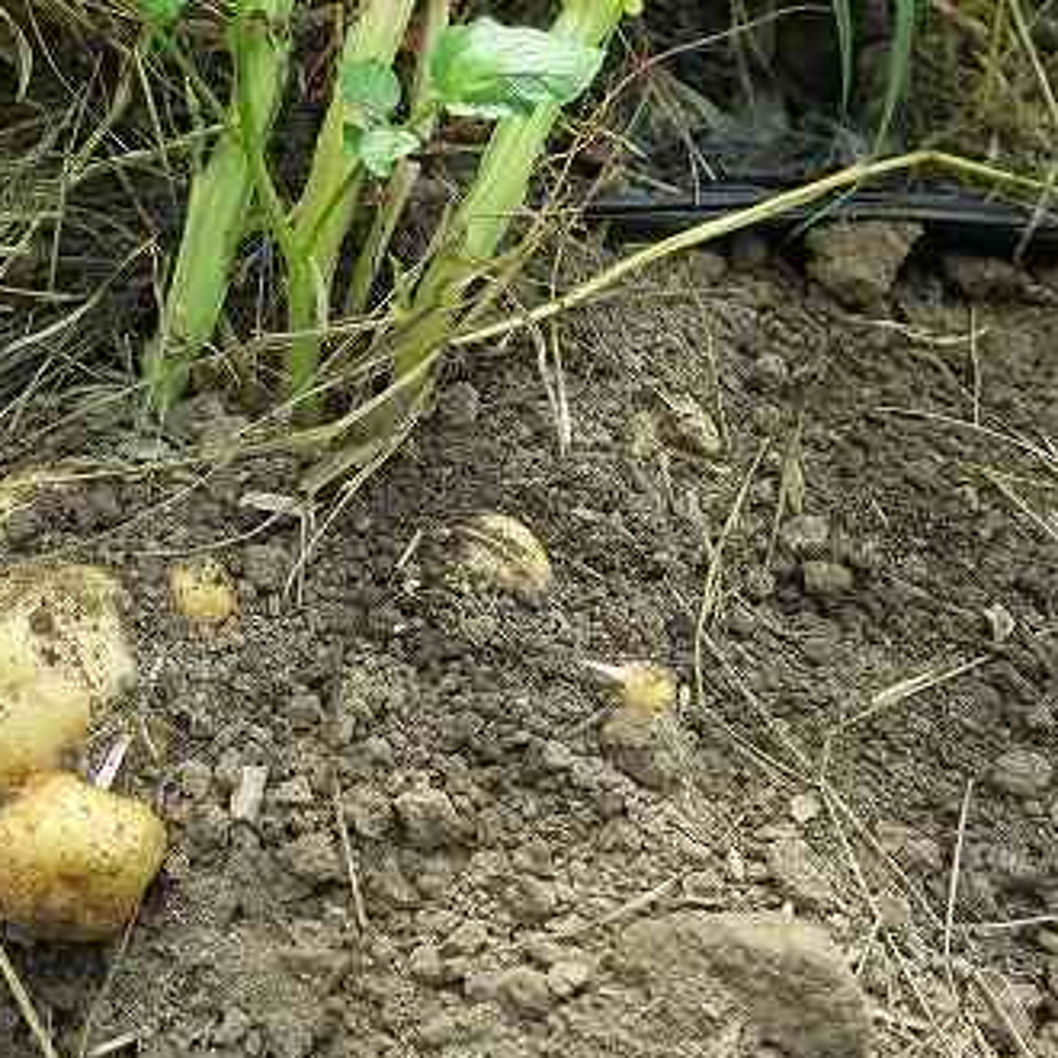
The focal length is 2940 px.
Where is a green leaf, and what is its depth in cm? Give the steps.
Position in the image: (508, 68)
Opposite edges: (428, 68), (601, 65)
Size in the image = sqrt((601 - 428)**2 + (68 - 65)**2) = 173 px
Physical size ~ 6.1 cm
Depth = focal length * physical size / size in the image = 2940 * 6.1 / 173 = 103.7 cm
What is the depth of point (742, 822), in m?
1.053
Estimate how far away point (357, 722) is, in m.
1.056
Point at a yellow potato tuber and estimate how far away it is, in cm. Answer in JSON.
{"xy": [33, 668], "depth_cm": 104.1}
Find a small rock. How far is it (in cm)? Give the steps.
Position in the image: (764, 976)
Opposite edges: (642, 921), (870, 1024)
Size in the image = sqrt((870 - 642)**2 + (1024 - 921)**2) = 250 px
Physical size ~ 8.4 cm
Depth = focal length * physical size / size in the image = 2940 * 8.4 / 250 = 98.8 cm
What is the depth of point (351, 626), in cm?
107.9
